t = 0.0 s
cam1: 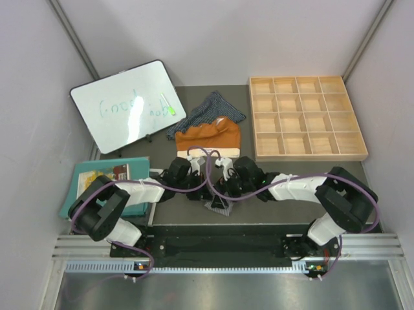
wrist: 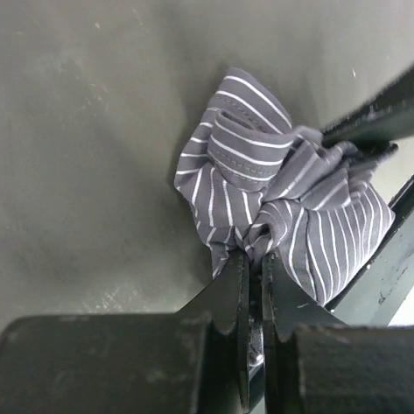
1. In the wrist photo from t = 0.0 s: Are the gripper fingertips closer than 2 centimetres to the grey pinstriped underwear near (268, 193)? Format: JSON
{"estimate": false}
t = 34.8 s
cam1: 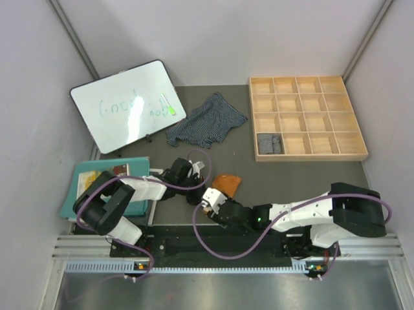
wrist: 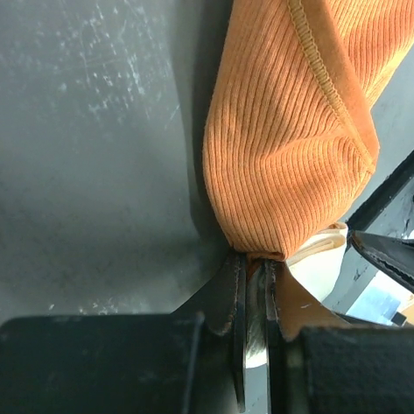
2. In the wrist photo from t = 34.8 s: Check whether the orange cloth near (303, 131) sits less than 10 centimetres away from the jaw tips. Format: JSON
{"estimate": true}
